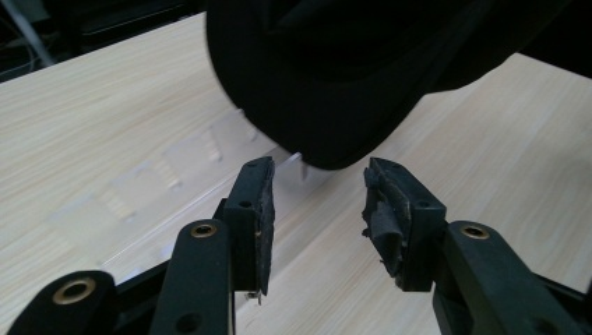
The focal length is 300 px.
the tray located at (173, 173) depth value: 22.5 cm
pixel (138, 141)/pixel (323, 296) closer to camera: pixel (323, 296)
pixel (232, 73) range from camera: 22.4 cm
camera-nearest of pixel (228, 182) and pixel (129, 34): pixel (228, 182)
